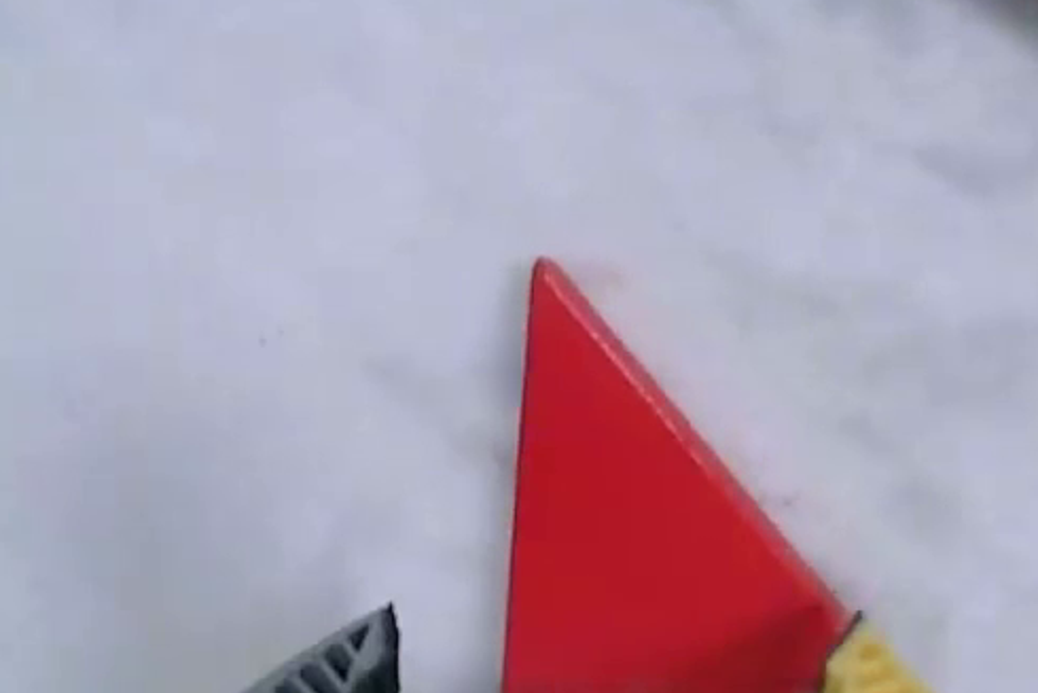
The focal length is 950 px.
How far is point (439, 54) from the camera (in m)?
0.136
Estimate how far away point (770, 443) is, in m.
0.136
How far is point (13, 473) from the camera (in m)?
0.184
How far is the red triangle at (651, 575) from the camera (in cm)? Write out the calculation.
Actual span: about 4.4 cm
Edges: (511, 566), (828, 588)
Span in the image = sqrt((828 - 511)^2 + (588 - 566)^2) = 318 px
Depth = focal length * actual span / span in the image = 950 * 4.4 / 318 = 13.1 cm
